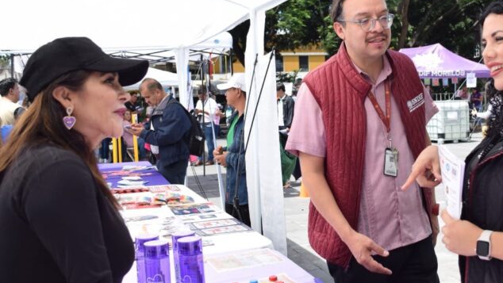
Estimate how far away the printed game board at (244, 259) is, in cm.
279.1
